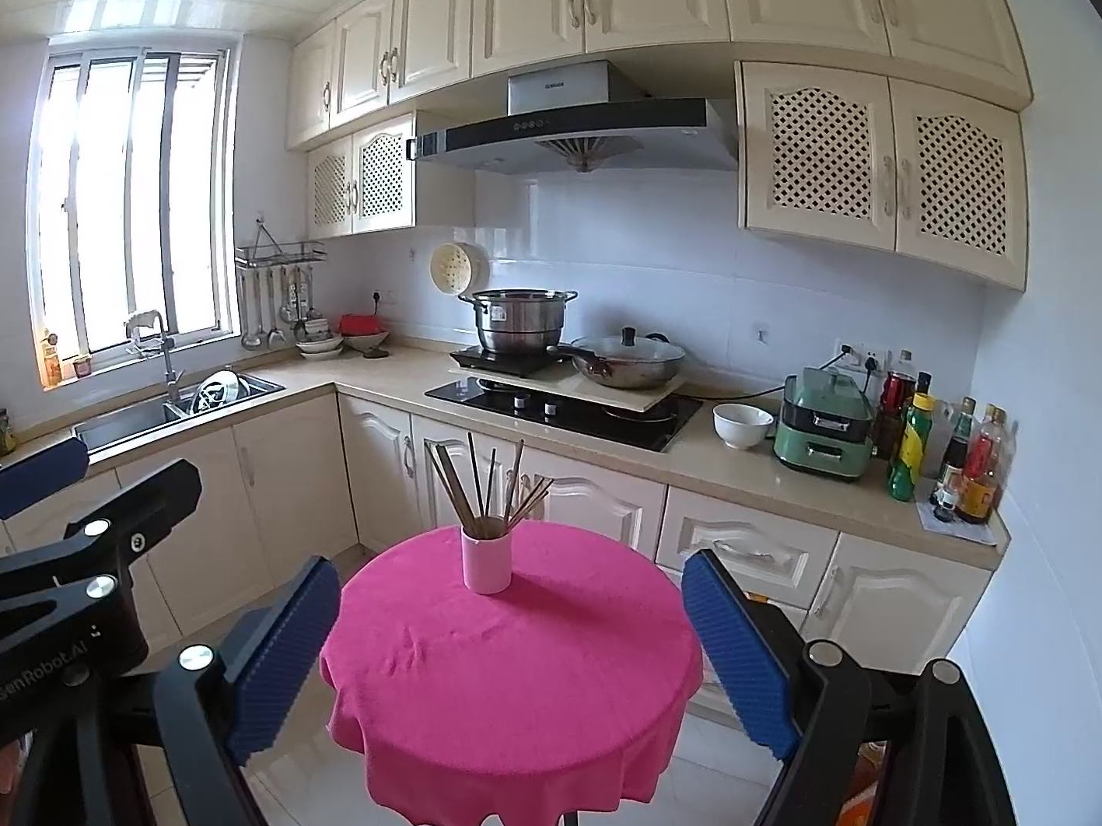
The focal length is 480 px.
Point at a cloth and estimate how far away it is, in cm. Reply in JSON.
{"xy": [527, 704], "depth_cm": 54.8}
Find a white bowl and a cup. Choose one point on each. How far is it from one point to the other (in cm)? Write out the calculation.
White bowl: pixel (743, 427), depth ≈ 104.4 cm
Cup: pixel (488, 557), depth ≈ 73.9 cm
Offset across the image ≈ 61.7 cm
Depth offset = 104.4 - 73.9 = 30.5 cm
Distance = √(offset across the image² + depth offset²) = √(61.7² + 30.5²) = 68.8 cm
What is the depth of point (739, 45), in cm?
72.5
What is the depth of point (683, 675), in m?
0.577
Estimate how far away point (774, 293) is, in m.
1.242
